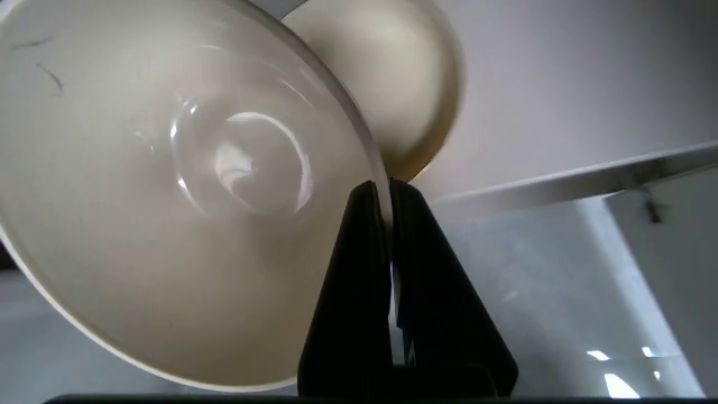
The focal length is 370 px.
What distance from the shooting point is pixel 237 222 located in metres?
0.188

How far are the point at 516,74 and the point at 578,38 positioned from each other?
4.2 centimetres

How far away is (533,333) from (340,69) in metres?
0.547

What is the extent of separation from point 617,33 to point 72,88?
29.6 centimetres

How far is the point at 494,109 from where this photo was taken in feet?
0.817

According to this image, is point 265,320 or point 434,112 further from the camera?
point 434,112

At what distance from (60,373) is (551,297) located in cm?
78.5

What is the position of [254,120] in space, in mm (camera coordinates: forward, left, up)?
(171, 48, 38)

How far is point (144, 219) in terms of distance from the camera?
0.180 meters

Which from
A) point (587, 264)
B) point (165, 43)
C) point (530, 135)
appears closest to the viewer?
point (165, 43)

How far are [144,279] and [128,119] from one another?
7.5cm

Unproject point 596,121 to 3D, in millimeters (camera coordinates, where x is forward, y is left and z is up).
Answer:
(233, -154, 51)

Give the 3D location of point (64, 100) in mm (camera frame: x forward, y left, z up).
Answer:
(147, 118, 41)

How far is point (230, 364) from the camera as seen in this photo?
15.8 centimetres

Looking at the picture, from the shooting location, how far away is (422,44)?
0.814 feet

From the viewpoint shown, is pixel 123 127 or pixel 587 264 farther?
pixel 587 264

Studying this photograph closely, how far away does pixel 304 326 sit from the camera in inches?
6.18

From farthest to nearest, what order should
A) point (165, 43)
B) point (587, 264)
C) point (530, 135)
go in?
1. point (587, 264)
2. point (530, 135)
3. point (165, 43)

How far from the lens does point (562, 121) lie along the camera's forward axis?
23.8 cm

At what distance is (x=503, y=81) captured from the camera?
0.247m

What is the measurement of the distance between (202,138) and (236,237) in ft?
0.170

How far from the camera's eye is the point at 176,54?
15.0cm
